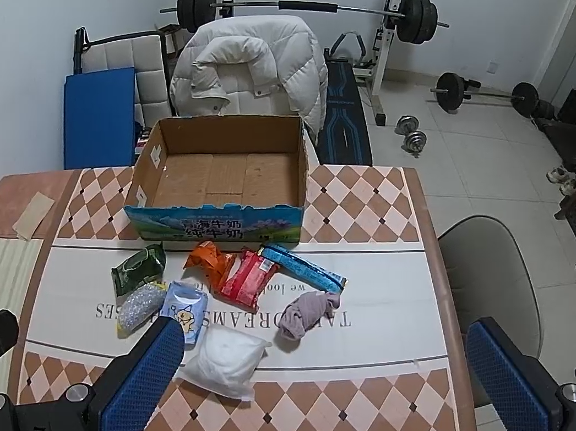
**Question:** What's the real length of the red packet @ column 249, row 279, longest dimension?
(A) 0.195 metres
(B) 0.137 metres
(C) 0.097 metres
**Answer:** (C)

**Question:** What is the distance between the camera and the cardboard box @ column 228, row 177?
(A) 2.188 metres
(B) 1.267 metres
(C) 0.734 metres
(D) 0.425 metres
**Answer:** (C)

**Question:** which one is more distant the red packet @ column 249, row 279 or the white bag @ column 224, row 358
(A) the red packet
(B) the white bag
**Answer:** (A)

